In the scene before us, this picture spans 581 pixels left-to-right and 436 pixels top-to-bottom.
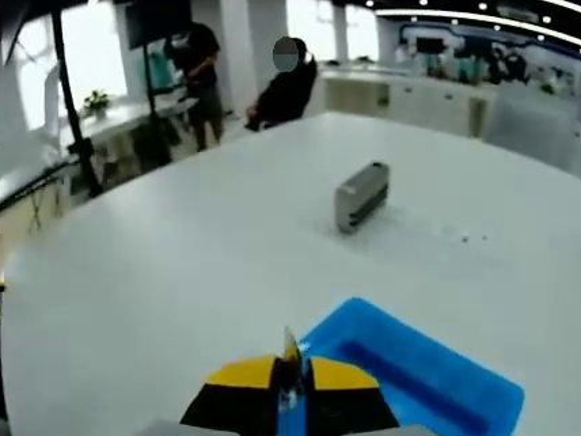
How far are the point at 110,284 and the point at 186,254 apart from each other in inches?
4.68

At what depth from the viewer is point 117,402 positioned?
0.620 ft

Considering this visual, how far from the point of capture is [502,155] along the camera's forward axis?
62.0 centimetres

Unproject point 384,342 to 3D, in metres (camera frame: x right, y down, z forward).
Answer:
(0.077, 0.102, 0.210)

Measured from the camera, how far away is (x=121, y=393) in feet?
0.652

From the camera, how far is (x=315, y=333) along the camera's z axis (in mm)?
204

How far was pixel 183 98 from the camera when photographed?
2064mm

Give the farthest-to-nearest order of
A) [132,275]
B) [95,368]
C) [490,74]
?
[490,74], [132,275], [95,368]

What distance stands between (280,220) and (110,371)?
12.27 inches

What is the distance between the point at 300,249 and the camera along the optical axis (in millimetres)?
372

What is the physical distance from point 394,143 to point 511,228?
41.5 cm

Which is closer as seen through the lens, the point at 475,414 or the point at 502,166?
the point at 475,414

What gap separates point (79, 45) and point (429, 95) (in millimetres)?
4308

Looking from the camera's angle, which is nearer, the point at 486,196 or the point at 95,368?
the point at 95,368

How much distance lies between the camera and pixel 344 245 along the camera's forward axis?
1.225ft

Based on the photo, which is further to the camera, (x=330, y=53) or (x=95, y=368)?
(x=330, y=53)

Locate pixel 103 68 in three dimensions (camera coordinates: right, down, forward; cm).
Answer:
(-262.7, -209.2, 301.2)

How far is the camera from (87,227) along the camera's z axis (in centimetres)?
46.4

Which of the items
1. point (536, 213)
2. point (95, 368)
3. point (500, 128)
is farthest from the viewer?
point (500, 128)

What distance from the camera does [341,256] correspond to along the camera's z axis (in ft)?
1.161

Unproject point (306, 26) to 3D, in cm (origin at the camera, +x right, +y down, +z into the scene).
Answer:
(28.6, -352.2, 444.7)

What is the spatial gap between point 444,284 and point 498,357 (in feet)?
0.370

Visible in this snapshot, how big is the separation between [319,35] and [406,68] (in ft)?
5.827
